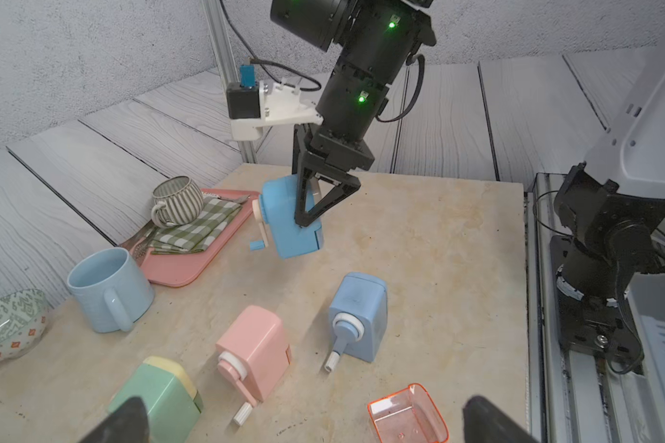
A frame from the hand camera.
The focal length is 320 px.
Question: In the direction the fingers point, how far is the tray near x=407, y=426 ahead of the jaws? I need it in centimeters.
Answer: 13.6 centimeters.

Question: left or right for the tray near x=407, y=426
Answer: Right.

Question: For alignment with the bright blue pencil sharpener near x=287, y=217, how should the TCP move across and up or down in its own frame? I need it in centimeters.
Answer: Left 0.9 centimeters, then down 6.8 centimeters.

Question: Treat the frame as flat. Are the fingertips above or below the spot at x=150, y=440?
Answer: Above.

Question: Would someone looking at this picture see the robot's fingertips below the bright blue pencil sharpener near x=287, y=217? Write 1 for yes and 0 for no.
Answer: 1.

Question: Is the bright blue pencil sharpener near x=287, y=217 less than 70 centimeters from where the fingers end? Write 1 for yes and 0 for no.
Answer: 1

